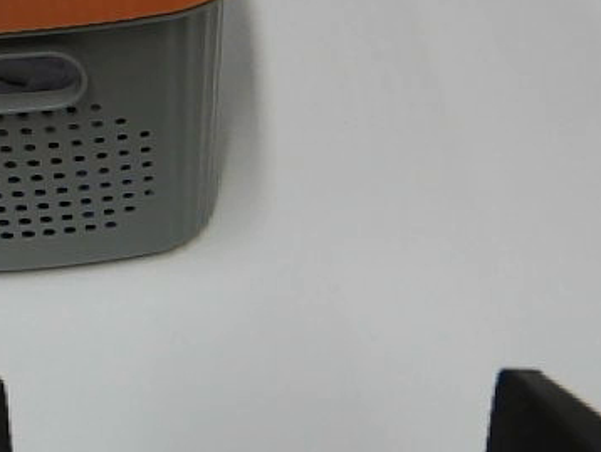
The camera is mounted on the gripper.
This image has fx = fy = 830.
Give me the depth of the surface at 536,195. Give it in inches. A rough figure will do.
About 20 in
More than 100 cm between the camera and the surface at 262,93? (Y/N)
N
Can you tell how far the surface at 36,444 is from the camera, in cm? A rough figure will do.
About 38 cm
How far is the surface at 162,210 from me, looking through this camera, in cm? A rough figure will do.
About 42 cm
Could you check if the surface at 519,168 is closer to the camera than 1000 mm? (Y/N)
Y
